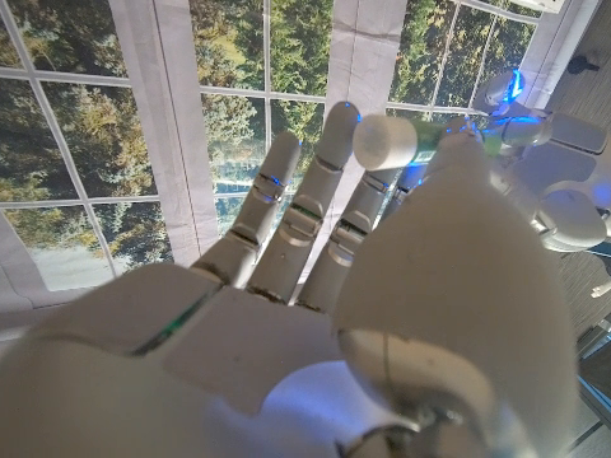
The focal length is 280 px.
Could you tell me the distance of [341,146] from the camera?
0.123 metres

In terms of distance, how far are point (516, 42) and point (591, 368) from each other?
176.2 cm

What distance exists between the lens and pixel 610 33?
127.7 cm

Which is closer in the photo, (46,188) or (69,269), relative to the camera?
(46,188)

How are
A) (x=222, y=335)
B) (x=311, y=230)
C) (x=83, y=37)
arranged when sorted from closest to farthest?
1. (x=222, y=335)
2. (x=311, y=230)
3. (x=83, y=37)

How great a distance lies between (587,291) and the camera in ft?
4.653

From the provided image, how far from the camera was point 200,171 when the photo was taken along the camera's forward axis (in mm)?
603

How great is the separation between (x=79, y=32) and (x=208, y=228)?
345mm

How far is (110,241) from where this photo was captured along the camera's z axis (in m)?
0.640

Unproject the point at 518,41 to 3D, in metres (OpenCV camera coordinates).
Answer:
(0.512, -0.417, 0.623)

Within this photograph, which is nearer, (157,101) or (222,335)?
(222,335)

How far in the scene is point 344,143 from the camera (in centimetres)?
12.3

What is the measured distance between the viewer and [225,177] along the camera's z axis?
24.44 inches

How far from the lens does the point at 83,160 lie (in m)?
0.549

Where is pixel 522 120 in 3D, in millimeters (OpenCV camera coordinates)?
(172, -80, 203)

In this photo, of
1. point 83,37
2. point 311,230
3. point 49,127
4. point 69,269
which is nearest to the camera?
point 311,230

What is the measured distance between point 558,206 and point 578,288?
194.8 cm

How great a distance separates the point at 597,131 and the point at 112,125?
64.0 cm

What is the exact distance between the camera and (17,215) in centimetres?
57.5

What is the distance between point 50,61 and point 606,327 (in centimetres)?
234.9

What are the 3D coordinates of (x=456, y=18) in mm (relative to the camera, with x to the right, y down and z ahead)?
(315, -404, 561)

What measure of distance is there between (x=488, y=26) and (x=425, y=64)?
0.167m

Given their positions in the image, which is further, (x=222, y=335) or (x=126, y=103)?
(x=126, y=103)
